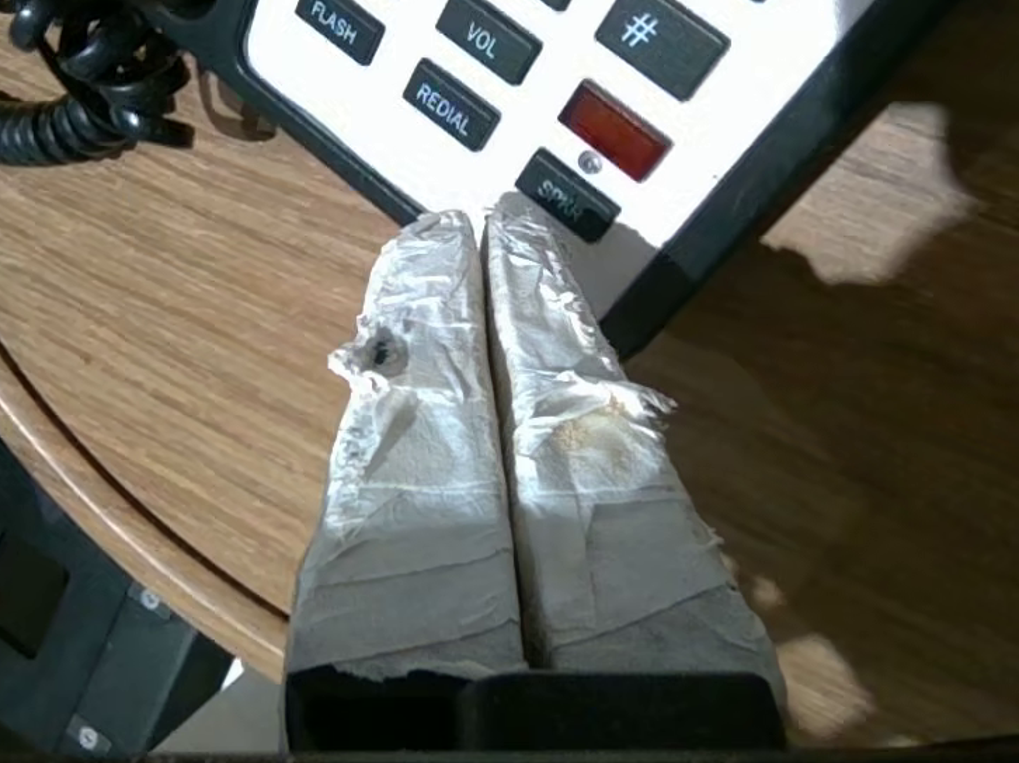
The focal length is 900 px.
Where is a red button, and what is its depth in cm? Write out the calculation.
Position in the image: (615, 129)
Endpoints: (572, 97), (657, 165)
Size in the image = sqrt((657 - 572)^2 + (165 - 97)^2) = 109 px
Real size ≈ 1.4 cm
Distance = focal length * real size / size in the image = 900 * 1.4 / 109 = 11.6 cm
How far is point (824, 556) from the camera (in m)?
0.151
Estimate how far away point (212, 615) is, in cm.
23.7
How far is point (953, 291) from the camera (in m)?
0.128
